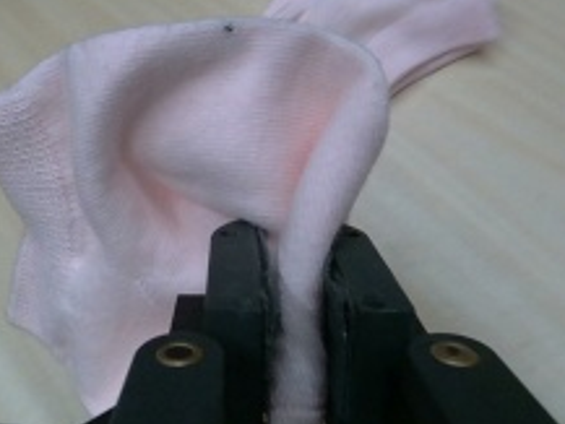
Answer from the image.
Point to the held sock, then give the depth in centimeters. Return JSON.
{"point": [180, 165], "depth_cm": 10}
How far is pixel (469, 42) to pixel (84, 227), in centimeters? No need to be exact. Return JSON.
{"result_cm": 17}
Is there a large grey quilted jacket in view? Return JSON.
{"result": false}
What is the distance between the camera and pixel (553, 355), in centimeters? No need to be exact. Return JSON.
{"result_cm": 17}
